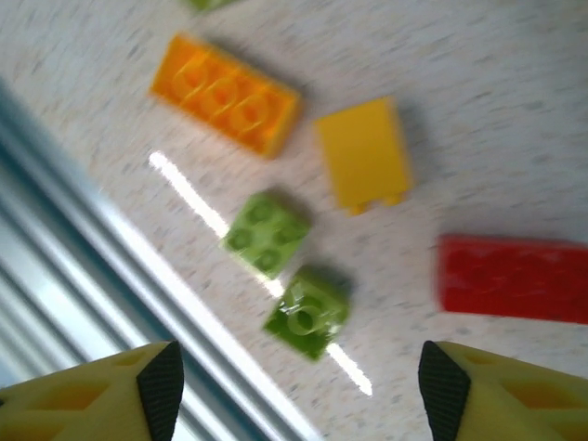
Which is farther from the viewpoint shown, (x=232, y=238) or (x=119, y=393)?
(x=232, y=238)

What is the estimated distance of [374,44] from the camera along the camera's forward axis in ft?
0.556

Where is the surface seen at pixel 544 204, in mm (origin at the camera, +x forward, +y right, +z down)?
(165, 116, -7)

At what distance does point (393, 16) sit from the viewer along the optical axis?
16.7 centimetres

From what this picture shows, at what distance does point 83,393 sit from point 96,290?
0.163 metres

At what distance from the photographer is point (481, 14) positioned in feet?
0.526

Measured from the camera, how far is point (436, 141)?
170mm

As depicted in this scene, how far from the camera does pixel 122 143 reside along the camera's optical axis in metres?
0.197

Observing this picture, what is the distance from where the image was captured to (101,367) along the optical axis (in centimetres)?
7.4

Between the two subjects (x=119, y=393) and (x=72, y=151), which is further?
(x=72, y=151)

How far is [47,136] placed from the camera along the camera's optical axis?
0.207 m

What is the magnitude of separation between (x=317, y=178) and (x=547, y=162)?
0.105 m

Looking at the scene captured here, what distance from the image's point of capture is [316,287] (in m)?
0.167

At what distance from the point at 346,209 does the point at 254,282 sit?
0.205 feet

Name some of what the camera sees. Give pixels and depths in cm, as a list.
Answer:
- green lego (308,311): 16.9 cm

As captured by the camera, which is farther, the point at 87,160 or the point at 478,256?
the point at 87,160

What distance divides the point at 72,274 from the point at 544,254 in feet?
0.805

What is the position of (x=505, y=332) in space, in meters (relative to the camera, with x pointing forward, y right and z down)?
(0.175, 0.104, 0.055)
